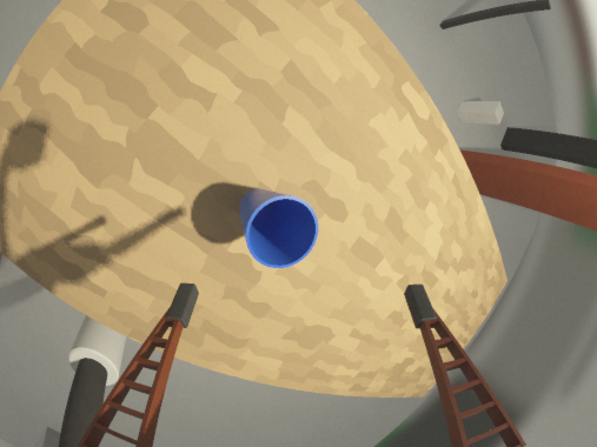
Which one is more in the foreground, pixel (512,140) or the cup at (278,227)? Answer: the cup at (278,227)
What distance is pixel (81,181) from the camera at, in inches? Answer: roughly 8.7in
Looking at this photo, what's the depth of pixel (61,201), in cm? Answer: roughly 21.5cm
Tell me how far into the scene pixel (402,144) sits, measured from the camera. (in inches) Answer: roughly 14.7in
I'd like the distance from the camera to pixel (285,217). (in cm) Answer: roughly 29.9cm
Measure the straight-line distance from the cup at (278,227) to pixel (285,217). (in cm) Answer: roughly 1.6cm
